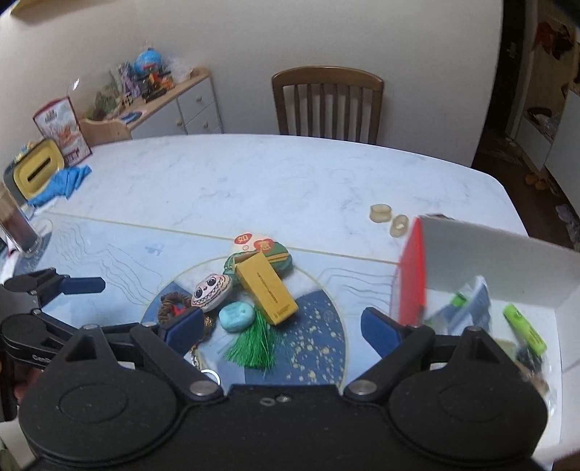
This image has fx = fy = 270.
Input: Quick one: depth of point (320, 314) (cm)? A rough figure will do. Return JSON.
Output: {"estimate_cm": 29}
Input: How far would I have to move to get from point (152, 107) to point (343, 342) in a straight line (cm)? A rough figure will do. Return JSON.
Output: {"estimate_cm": 97}
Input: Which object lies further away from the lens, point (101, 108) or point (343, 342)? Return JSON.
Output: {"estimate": "point (101, 108)"}
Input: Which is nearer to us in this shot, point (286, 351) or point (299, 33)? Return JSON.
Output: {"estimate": "point (286, 351)"}
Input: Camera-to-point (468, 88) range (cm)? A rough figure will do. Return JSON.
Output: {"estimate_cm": 81}
